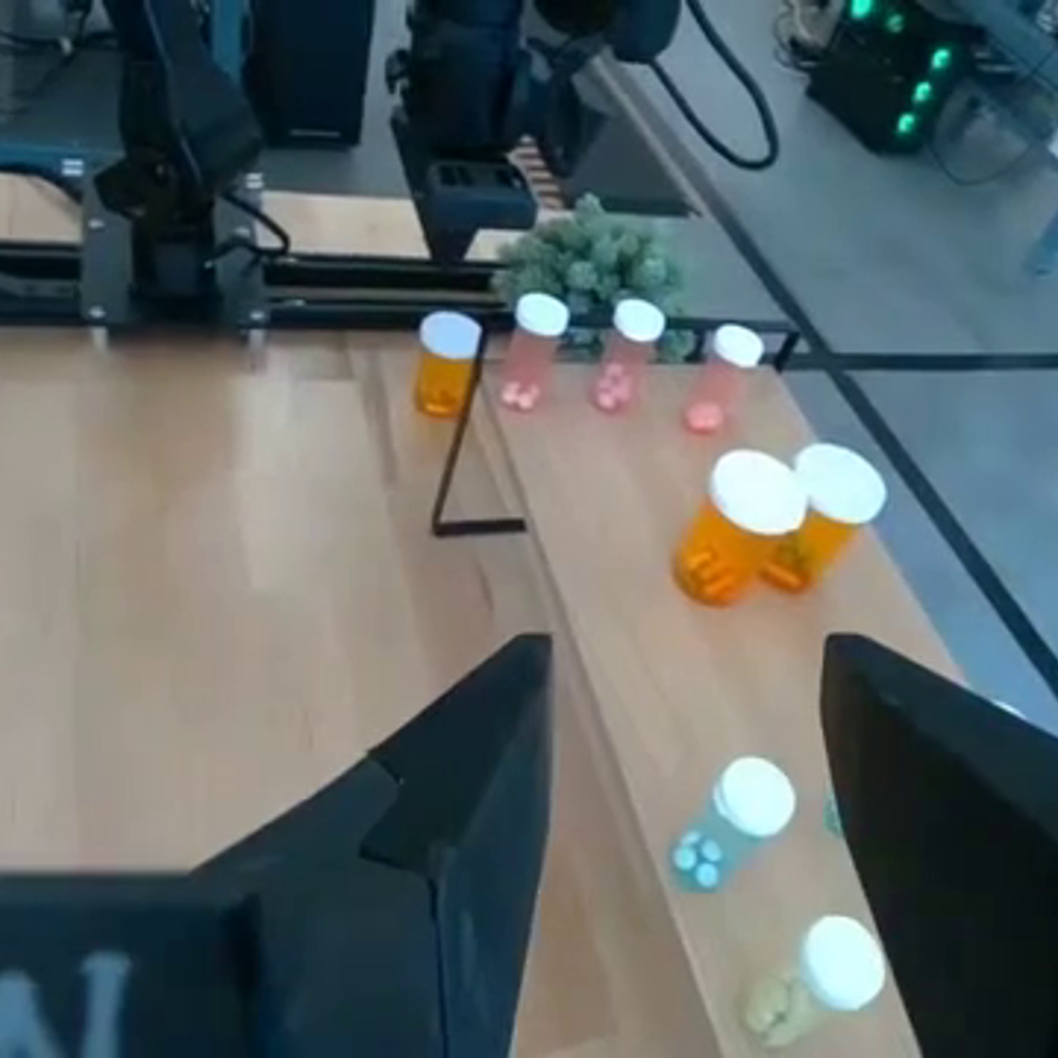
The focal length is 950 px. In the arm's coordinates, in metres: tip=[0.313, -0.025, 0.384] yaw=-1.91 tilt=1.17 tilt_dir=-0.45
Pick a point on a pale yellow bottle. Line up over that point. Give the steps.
Pale yellow bottle: pixel (818, 988)
Spot straight below the gripper: below the picture
Gap right in the picture ~ 0.116 m
Gap up in the picture ~ 0.045 m
Picture right, in the arm's axes = (cos(yaw), sin(yaw)) = (cos(-1.91), sin(-1.91)) = (-0.333, -0.943)
Picture up, in the arm's axes = (-sin(yaw), cos(yaw)) = (0.943, -0.333)
Move = gap right * picture right + gap up * picture up = 0.116 * (-0.333, -0.943) + 0.045 * (0.943, -0.333) = (0.004, -0.124) m
Target = tip + move = (0.313, -0.025) + (0.004, -0.124) = (0.317, -0.149) m
Distance to move = sqrt(0.004**2 + (-0.124)**2) = 0.124 m
Lined up already (within 0.02 m)? 0.124 >= 0.02, so no
